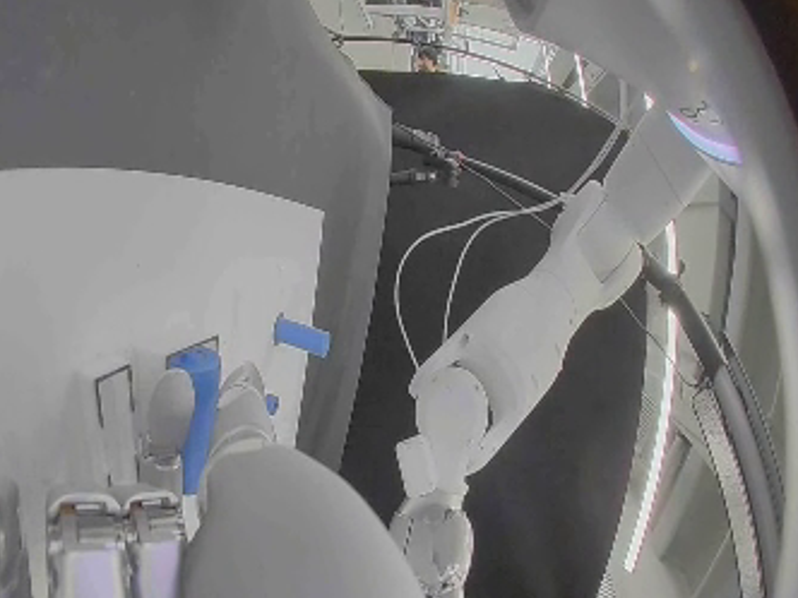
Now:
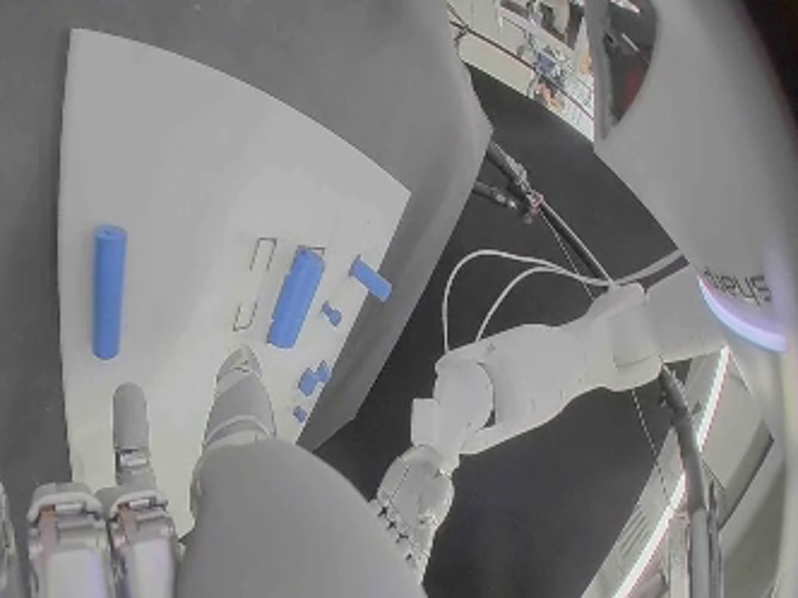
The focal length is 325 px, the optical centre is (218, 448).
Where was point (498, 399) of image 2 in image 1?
[492, 394]
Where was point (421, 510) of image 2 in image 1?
[441, 569]
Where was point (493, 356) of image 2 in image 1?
[470, 347]
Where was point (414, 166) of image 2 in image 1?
[320, 180]
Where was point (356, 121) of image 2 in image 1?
[213, 148]
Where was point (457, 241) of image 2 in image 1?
[391, 243]
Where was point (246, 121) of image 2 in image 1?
[10, 225]
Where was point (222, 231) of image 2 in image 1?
[33, 400]
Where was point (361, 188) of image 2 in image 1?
[253, 233]
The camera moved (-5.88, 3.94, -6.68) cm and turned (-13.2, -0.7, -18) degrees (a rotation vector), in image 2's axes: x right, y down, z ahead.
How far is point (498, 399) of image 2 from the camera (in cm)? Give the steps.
Match in image 1: (492, 394)
Lens distortion: too large to triangulate
Estimated depth: about 31.8 cm
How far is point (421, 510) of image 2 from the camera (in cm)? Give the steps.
Match in image 1: (441, 569)
Lens distortion: too large to triangulate
Estimated depth: about 34.5 cm
